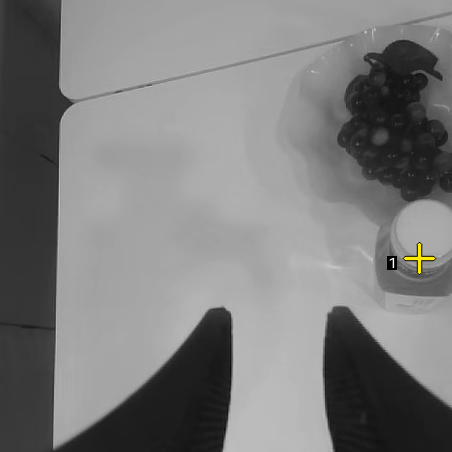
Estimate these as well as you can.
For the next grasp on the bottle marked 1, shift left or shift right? Right.
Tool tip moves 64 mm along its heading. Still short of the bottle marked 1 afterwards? Yes.
